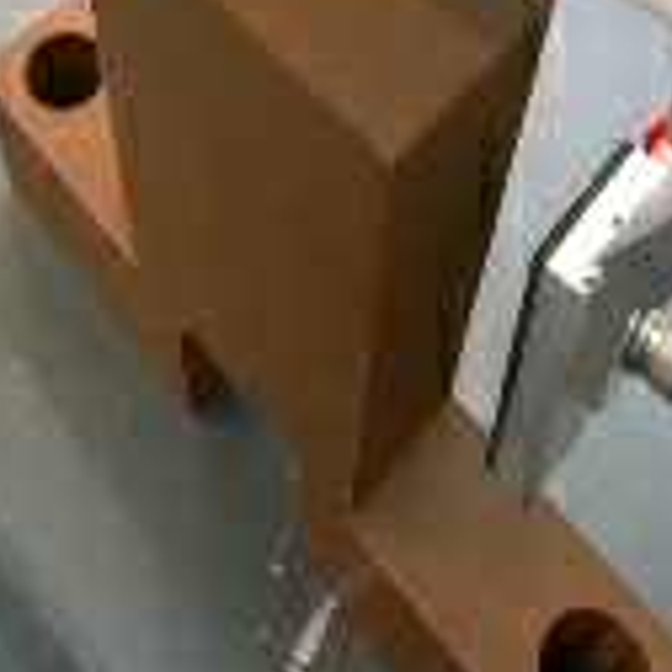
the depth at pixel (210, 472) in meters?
0.188m
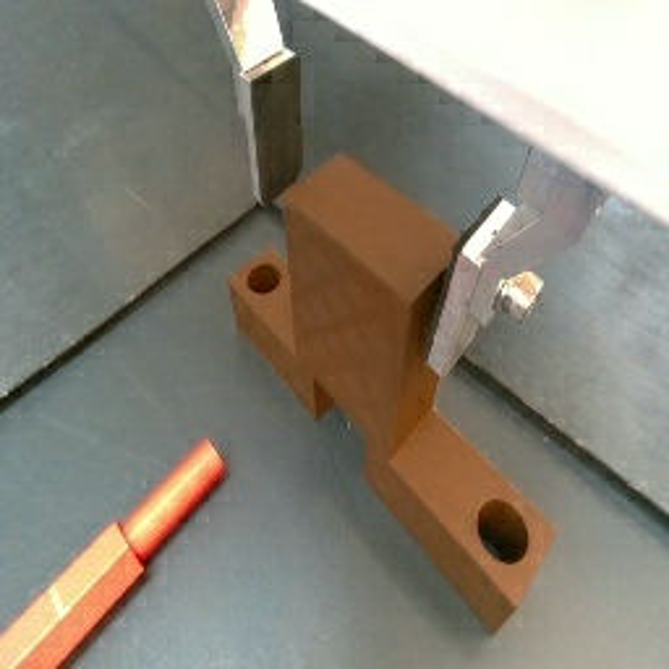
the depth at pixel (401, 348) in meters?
0.132m
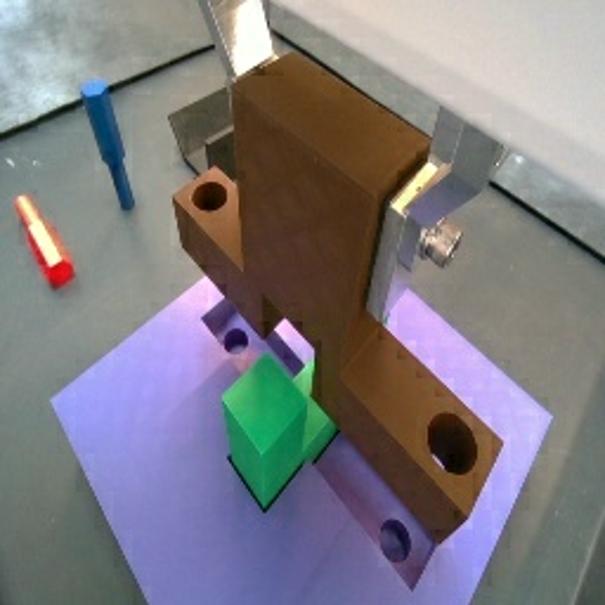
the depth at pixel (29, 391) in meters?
0.292m
